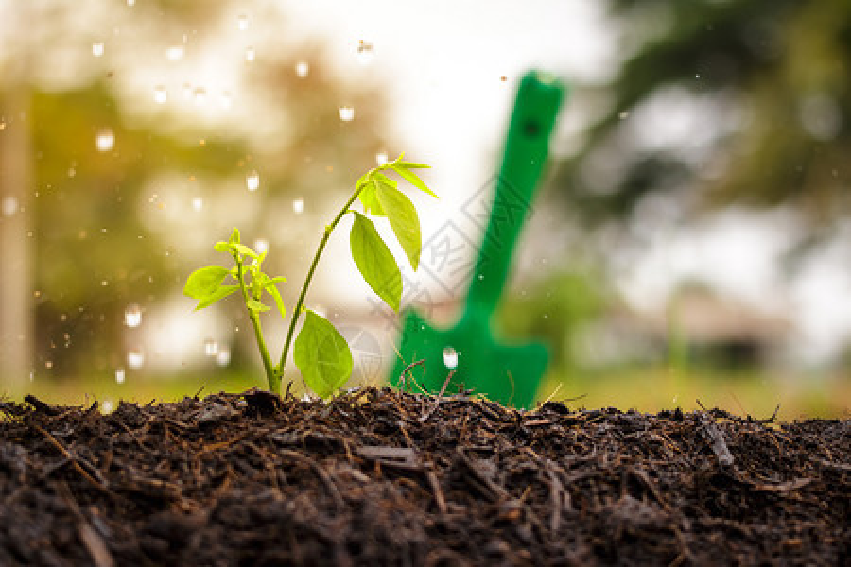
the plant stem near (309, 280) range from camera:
470 millimeters
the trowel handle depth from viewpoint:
617 millimeters
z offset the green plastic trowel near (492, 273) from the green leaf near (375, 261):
150 millimeters
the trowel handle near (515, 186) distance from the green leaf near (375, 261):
170 millimeters
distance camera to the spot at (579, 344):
661 millimeters
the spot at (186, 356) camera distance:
617 millimeters
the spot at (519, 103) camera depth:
612 millimeters
